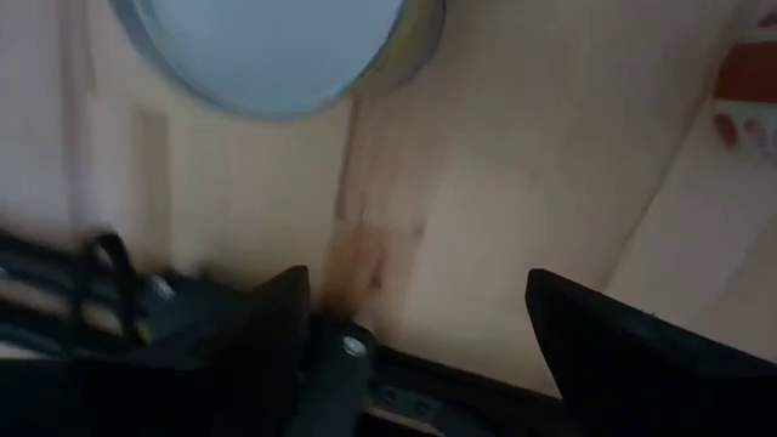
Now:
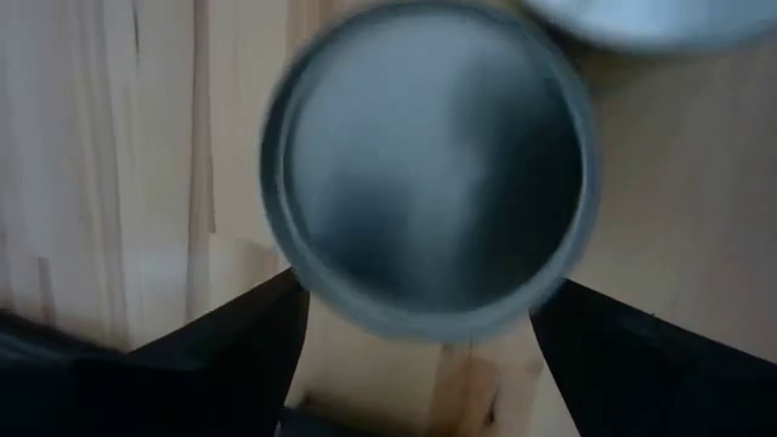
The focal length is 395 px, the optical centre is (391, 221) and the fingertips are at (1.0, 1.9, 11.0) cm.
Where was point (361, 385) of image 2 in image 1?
[258, 255]
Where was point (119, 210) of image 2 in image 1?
out of view
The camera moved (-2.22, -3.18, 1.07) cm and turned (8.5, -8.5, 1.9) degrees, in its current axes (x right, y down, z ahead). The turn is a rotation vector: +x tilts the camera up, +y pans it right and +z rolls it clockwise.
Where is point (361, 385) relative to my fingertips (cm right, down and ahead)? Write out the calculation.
Same point in image 1: (258, 255)
Lens distortion: small
Without the rotation = (258, 255) rotated by (-8.5, 8.5, -1.9) degrees = (320, 316)
Parallax in y = 316 - 385 = -69 px
Pixels from centre = 316 - 221 = 95 px
Depth = (focal length × move down - pixels from centre × move ahead) / parallax = (395 × (-3.18) - 95 × 1.07) / (-69) = (-1256.1 - 101.65) / (-69) = -1357.75 / (-69) = 19.7 cm
Right of the camera = (x - centre x) × depth / focal length = (361 - 391) × 19.7 / 395 = -1.5 cm
Down from the camera = (y - centre y) × depth / focal length = (385 - 221) × 19.7 / 395 = 8.2 cm
Offset = (right, down, depth) - fingertips = (-1.5, 8.2, 19.7) - (1.0, 1.9, 11.0) = (-2.5, 6.3, 8.7) cm
Would the fingertips close on that exact spot? no
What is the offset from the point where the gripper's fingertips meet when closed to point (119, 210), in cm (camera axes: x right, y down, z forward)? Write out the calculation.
Same point in image 1: out of view, so can't triangulate
Depth by eye ≈ 21.4 cm
Right of the camera ≈ -14.9 cm
Down from the camera ≈ -0.6 cm
Offset = (right, down, depth) - fingertips = (-14.9, -0.6, 21.4) - (1.0, 1.9, 11.0) = (-15.9, -2.5, 10.4) cm
Would the fingertips close on that exact spot? no
